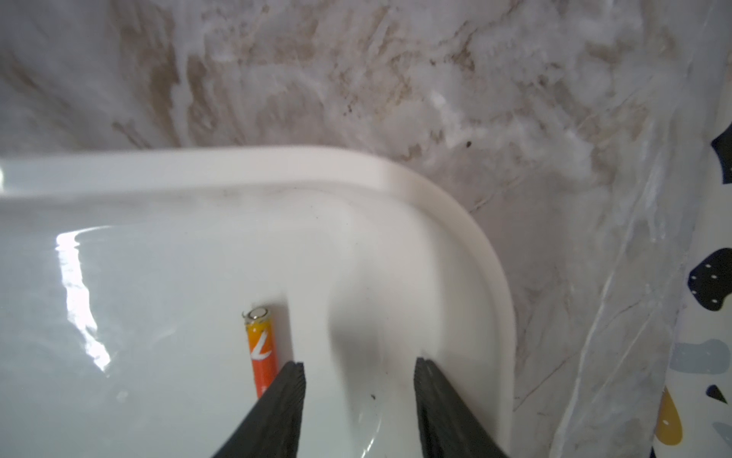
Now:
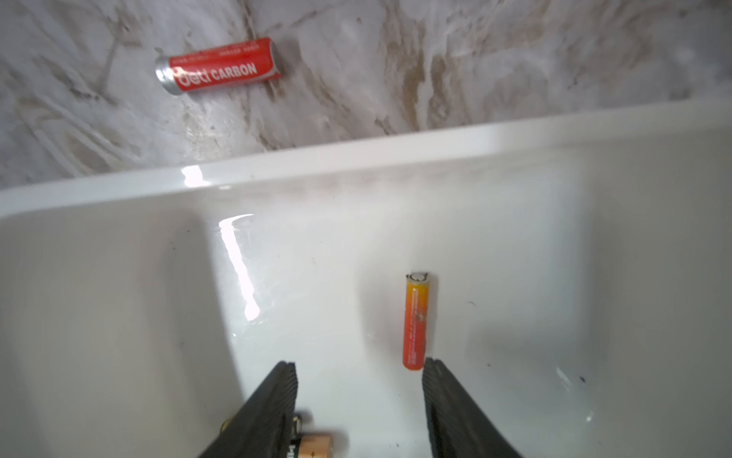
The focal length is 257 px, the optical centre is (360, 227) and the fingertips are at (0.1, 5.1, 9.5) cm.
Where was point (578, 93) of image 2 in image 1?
[354, 121]
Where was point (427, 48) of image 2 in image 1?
[179, 44]
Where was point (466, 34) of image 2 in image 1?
[227, 38]
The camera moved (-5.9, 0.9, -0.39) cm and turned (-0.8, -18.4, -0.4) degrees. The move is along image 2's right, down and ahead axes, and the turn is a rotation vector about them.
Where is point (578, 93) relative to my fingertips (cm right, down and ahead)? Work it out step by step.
In image 1: (354, 121)
Lens distortion: small
With the camera's turn undone = (354, 121) rotated by (0.8, 18.4, 0.4) degrees = (440, 112)
Parallax in x = 440 - 578 = -138 px
Pixels from centre = 440 - 360 = 80 px
Depth = (focal length · move right - pixels from centre · move ahead) / parallax = (257 · (-5.9) - 80 · (-0.39)) / (-138) = (-1516.3 - (-31.2)) / (-138) = -1485.1 / (-138) = 10.8 cm
Right of the camera ≈ 9.2 cm
Down from the camera ≈ -5.3 cm
Offset = (right, down, depth) - fingertips = (9.2, -5.3, 10.8) - (0.1, 5.1, 9.5) = (9.1, -10.4, 1.3) cm
Between the fingers? no
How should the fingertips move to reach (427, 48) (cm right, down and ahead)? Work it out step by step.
In image 1: (179, 44)
Lens distortion: small
With the camera's turn undone = (179, 44) rotated by (0.8, 18.4, 0.4) degrees = (283, 65)
Parallax in x = 283 - 427 = -144 px
Pixels from centre = 283 - 360 = -77 px
Depth = (focal length · move right - pixels from centre · move ahead) / parallax = (257 · (-5.9) - (-77) · (-0.39)) / (-144) = (-1516.3 - 30.03) / (-144) = -1546.33 / (-144) = 10.7 cm
Right of the camera ≈ 2.8 cm
Down from the camera ≈ -6.9 cm
Offset = (right, down, depth) - fingertips = (2.8, -6.9, 10.7) - (0.1, 5.1, 9.5) = (2.7, -12.0, 1.2) cm
Between the fingers? no
